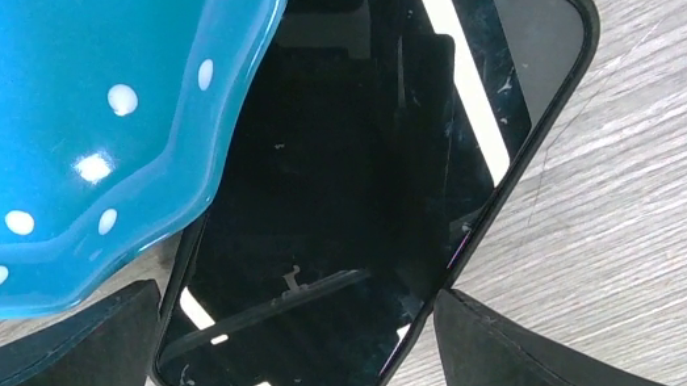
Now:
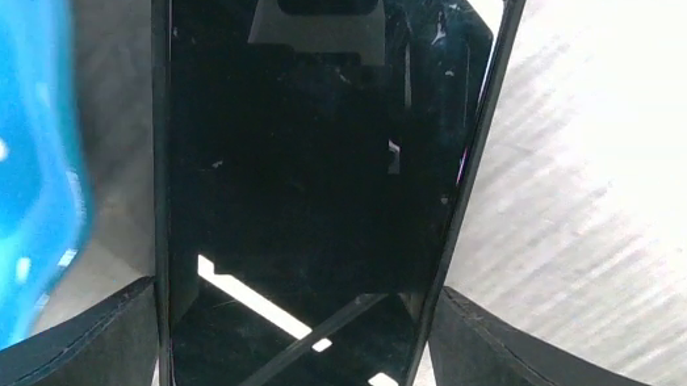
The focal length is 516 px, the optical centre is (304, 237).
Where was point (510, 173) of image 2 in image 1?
[545, 239]
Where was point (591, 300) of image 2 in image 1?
hidden
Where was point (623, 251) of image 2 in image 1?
[606, 326]
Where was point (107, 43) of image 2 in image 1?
hidden
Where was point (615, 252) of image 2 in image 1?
[600, 325]
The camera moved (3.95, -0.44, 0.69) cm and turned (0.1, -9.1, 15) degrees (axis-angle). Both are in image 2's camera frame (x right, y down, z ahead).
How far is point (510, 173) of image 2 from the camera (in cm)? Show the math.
In image 1: (545, 239)
Lens distortion: small
Corrected for the turn = (545, 239) rotated by (-0.1, 9.1, -15) degrees = (644, 160)
Shift in x = 644 - 510 = 134 px
Pixels from centre = 644 - 304 = 340 px
Depth = (focal length × move right - pixels from centre × move ahead) / shift = (516 × 3.95 - 340 × 0.69) / 134 = (2038.2 - 234.6) / 134 = 1803.6 / 134 = 13.5 cm
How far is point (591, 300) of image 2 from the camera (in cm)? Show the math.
In image 1: hidden, so can't triangulate
Estimated depth ≈ 15.0 cm
